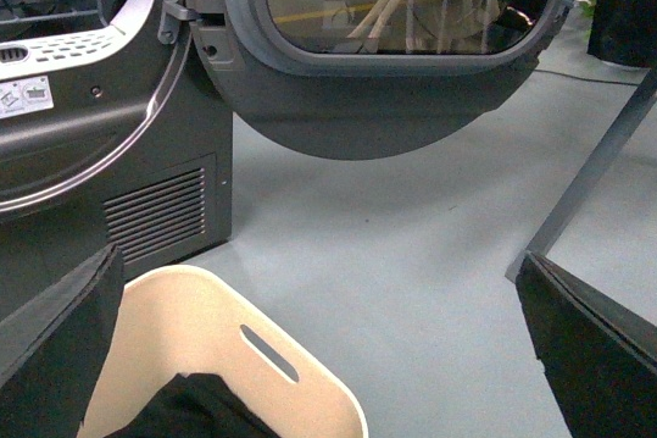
**Question:** The vent grille seen at (x=156, y=217): how wide?
**Answer:** 15.3 cm

**Question:** As seen in the photo, which lies farther from the camera: the black garment seen at (x=188, y=425) or the vent grille seen at (x=156, y=217)?
**Answer:** the vent grille

